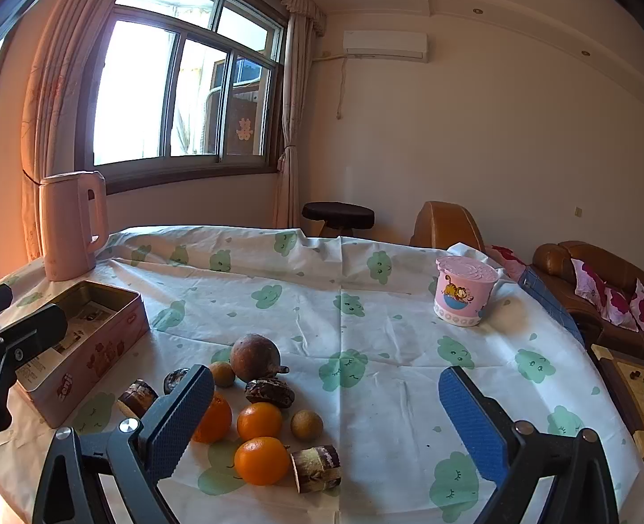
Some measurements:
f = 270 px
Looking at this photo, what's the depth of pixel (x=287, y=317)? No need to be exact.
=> 35 cm
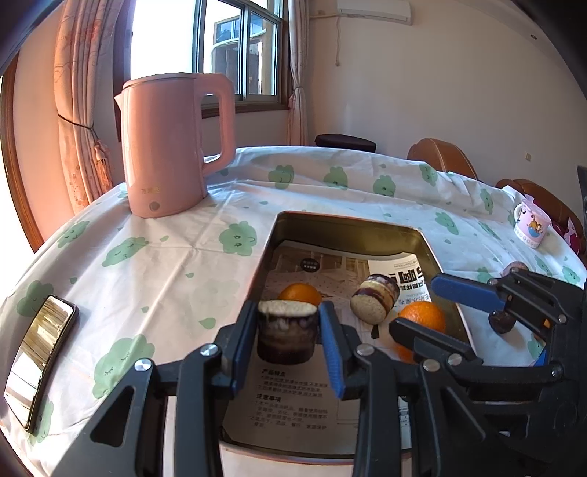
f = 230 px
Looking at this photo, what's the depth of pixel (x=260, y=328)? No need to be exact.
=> 11 cm
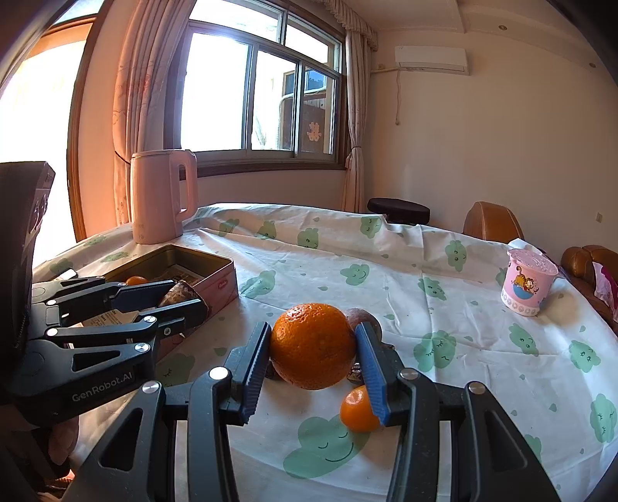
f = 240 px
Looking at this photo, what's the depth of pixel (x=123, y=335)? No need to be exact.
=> 9 cm
